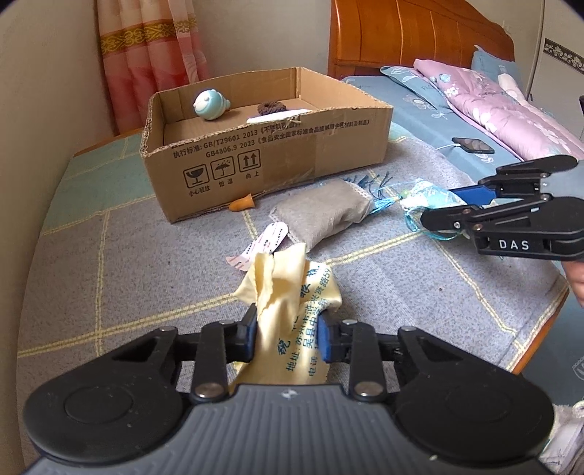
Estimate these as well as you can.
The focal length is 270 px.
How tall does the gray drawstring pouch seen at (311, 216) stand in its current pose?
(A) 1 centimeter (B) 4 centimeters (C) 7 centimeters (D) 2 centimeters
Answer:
D
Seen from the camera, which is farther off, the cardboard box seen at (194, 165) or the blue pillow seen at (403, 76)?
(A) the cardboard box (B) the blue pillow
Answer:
B
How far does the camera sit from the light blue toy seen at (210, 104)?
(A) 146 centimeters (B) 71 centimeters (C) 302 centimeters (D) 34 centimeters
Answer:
D
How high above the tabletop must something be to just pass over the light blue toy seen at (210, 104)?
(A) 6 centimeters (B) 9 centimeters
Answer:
A
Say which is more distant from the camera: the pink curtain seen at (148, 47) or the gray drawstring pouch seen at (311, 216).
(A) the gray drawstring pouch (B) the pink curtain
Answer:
B
